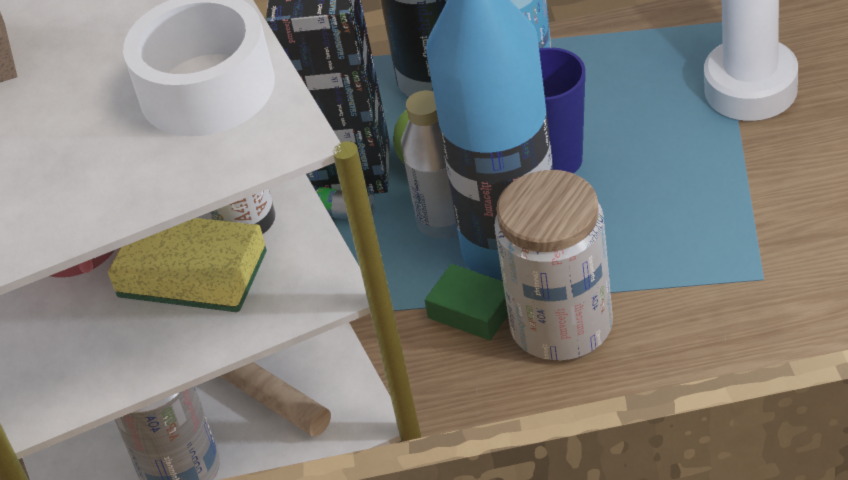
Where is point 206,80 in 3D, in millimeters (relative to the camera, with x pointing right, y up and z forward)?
(-147, 108, 1237)

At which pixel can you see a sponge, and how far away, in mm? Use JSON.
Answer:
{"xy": [191, 265], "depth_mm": 1366}

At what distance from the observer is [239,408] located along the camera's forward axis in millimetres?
1507

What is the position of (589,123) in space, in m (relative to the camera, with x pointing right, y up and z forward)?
(0.153, 0.108, 1.695)

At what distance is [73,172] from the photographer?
126.3 cm

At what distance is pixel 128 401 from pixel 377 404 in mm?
244

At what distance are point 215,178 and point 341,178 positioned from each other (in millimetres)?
86

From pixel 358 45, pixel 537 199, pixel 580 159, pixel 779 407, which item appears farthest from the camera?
pixel 580 159

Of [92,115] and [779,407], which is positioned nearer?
[779,407]

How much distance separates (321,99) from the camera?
1.58 meters

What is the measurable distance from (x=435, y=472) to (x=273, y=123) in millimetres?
343

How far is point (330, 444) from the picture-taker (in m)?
1.47

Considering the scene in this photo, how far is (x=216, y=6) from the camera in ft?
4.25

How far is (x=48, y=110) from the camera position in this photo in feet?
4.31

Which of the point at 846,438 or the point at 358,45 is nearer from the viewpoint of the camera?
the point at 846,438

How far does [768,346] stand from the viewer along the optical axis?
1488 millimetres

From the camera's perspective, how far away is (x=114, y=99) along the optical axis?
1311mm

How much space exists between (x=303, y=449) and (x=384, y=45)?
1603mm
